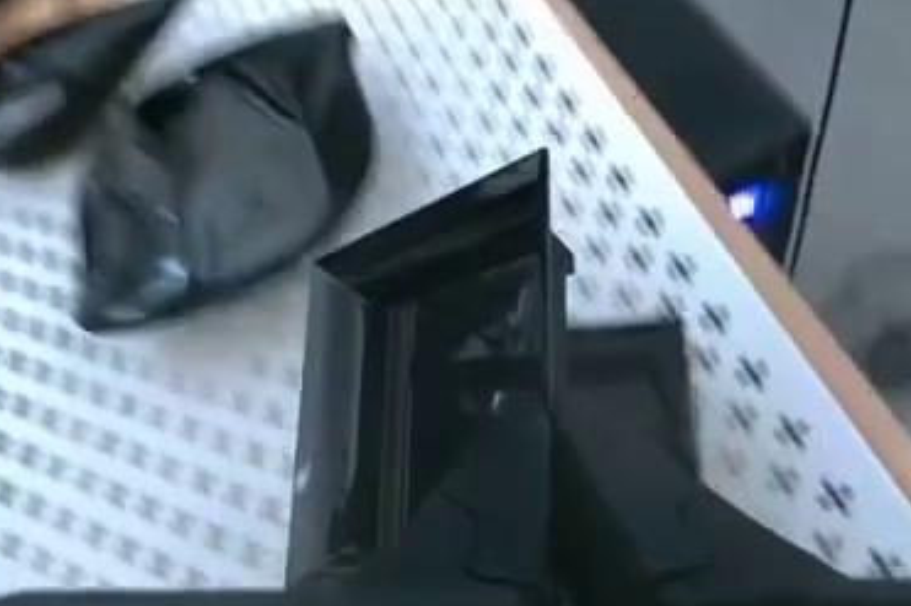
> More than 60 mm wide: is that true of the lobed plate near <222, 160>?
yes
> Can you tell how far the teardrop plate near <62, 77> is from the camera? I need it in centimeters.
26.4 cm, roughly.
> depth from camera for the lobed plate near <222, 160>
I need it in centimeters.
About 22.2 cm.
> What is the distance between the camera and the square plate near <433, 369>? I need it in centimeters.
I'd say 14.1 cm.
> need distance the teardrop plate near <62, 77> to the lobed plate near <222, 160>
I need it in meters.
Best guess: 0.086 m.
